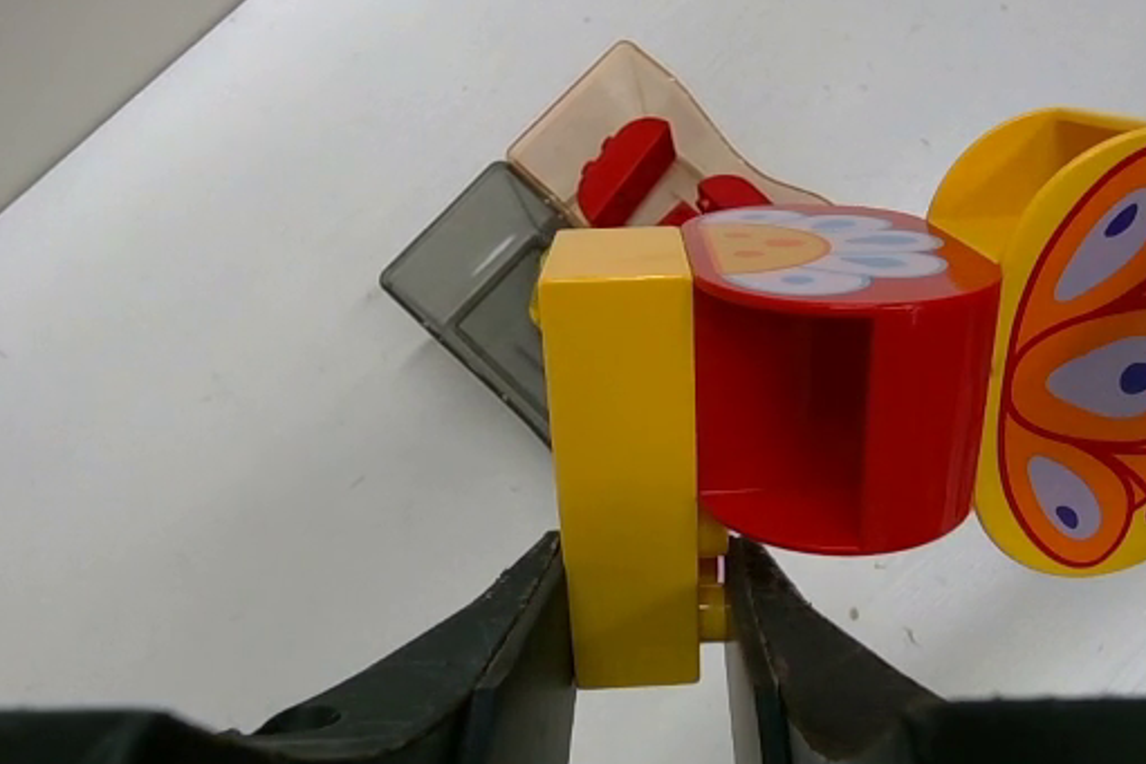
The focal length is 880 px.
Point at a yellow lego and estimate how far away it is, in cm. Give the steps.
Pixel: (615, 287)
Edge pixels: (556, 461), (694, 451)
Apparent size = √((694 - 556)² + (461 - 451)²) = 138 px
Physical size ≈ 1.8 cm
Distance = focal length · physical size / apparent size = 880 · 1.8 / 138 = 11.5 cm
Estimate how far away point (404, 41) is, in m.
0.488
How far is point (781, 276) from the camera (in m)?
0.105
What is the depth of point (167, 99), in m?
0.496
